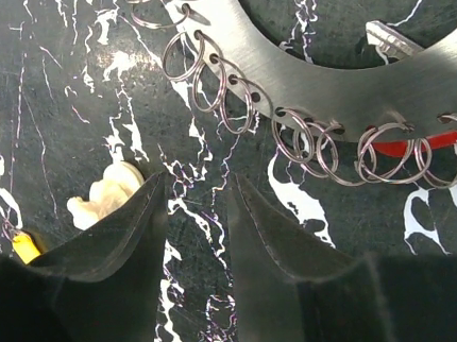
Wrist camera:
If the beige key located at (103, 195) tows the yellow key located at (24, 244) behind it, which way is the pair heading in the image, left or right? Answer: right
If someone viewed this photo upside down, would the beige key located at (103, 195) look higher than the red key located at (438, 141) to them? Answer: yes
If a depth cutoff kept only the closer of the beige key located at (103, 195) and the red key located at (438, 141), would the beige key located at (103, 195) be cut out? Answer: yes
If the beige key located at (103, 195) slides left in the image, does the sideways gap between it and the yellow key located at (24, 244) get smaller? Answer: yes
Discarding the one that sits higher in the picture, which of the beige key located at (103, 195) or the red key located at (438, 141) is kept? Answer: the beige key
Suppose someone pokes the red key located at (438, 141) so it slides left in the picture; does it go away from the centre or toward the centre of the frame? Answer: toward the centre
